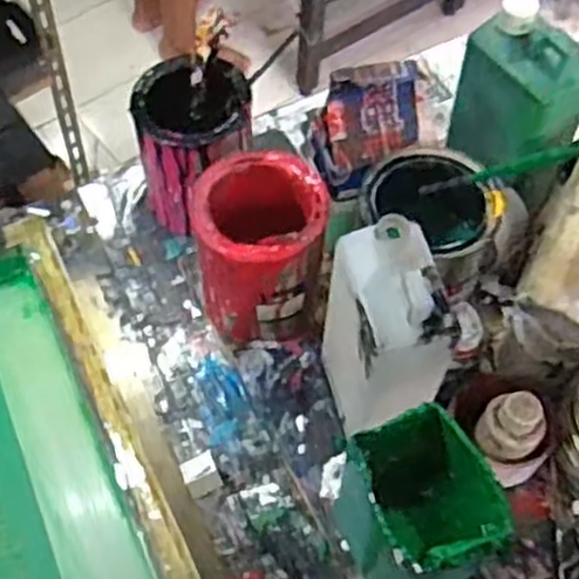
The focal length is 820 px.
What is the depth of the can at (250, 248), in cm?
72.8
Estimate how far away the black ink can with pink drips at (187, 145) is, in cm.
79.4
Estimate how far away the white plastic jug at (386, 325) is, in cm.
61.6
